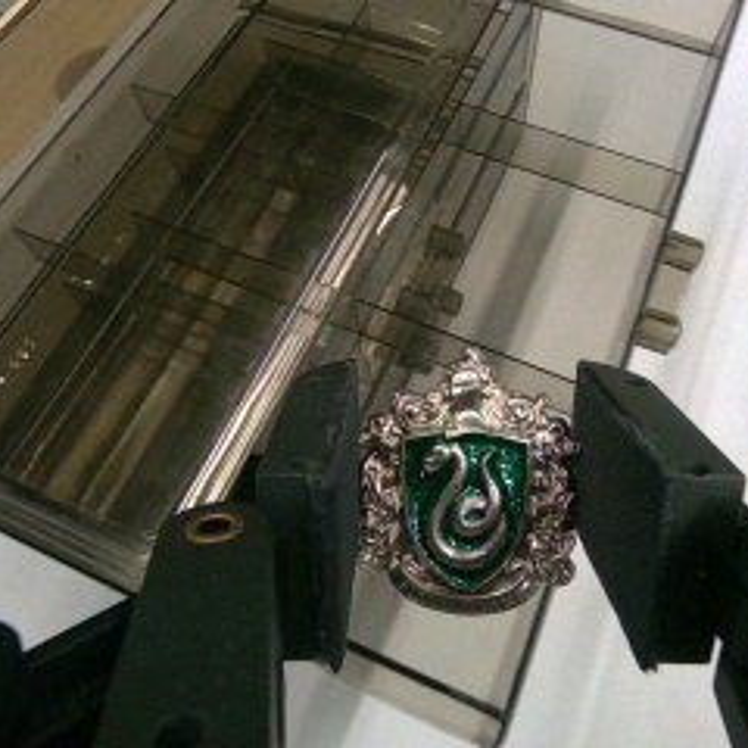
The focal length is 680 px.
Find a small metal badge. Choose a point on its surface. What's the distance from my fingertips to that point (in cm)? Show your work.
Where the fingertips would meet: at (466, 419), depth ≈ 11.4 cm
Small metal badge: at (469, 447), depth ≈ 8.7 cm
Forward = object depth - fingertip depth = 8.7 - 11.4 = -2.7 cm
Right of the fingertips ≈ -0.2 cm
Down from the fingertips ≈ 0.2 cm
Total distance = √(forward² + right² + down²) = √((-2.7)² + (-0.2)² + 0.2²) = 2.7 cm
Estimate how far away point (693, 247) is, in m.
0.173
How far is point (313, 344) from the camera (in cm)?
15.6
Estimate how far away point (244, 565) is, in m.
0.064
